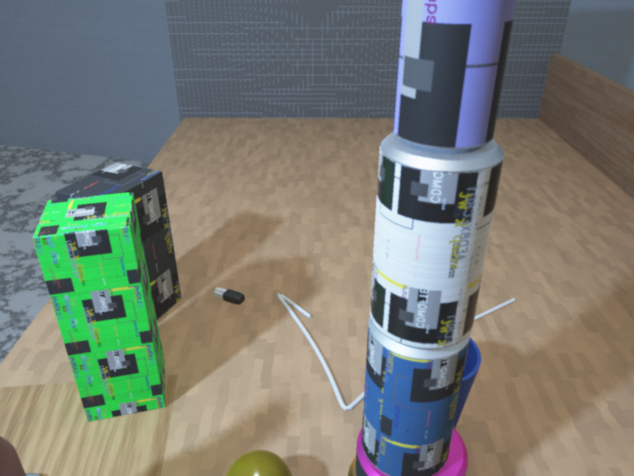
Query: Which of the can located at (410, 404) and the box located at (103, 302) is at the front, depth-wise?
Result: the can
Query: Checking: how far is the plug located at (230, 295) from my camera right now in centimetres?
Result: 68.1 cm
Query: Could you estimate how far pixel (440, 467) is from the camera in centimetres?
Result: 38.4 cm
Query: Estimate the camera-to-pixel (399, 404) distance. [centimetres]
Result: 34.6 cm
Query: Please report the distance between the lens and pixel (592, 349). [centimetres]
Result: 60.9 cm
